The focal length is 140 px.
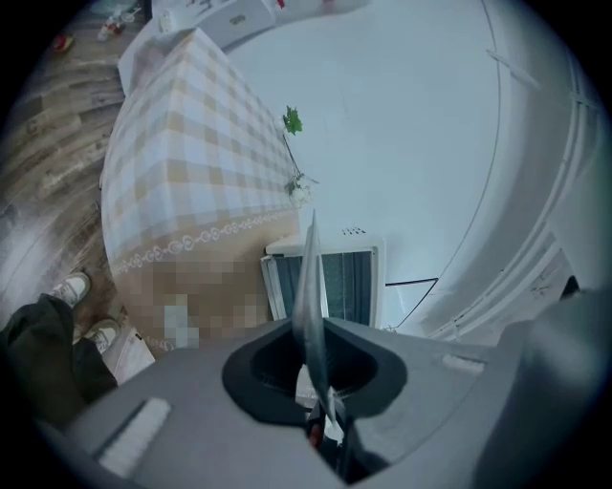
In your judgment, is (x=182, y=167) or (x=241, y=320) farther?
(x=241, y=320)

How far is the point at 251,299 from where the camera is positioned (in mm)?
271

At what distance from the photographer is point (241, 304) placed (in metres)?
0.240

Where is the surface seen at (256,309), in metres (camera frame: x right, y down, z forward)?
(-0.108, 0.137, 0.283)

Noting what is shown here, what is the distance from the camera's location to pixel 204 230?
6.92 inches

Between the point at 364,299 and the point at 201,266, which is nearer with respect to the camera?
the point at 201,266

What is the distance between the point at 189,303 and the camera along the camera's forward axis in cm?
14.1

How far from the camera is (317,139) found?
25.47 inches

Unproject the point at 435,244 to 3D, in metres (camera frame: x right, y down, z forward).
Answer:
(1.119, -0.009, 1.017)

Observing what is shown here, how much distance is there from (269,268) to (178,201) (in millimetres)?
211

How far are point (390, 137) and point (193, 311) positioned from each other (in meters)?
0.979

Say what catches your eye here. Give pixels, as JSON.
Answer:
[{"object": "tray", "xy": [312, 287]}]

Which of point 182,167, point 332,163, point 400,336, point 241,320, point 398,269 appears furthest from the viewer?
point 398,269

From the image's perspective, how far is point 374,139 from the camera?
61.3 centimetres

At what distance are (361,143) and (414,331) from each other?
10.799 ft

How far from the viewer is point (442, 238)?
96.3 centimetres

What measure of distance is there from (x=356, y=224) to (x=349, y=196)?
0.737ft

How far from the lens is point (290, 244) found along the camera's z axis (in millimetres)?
297
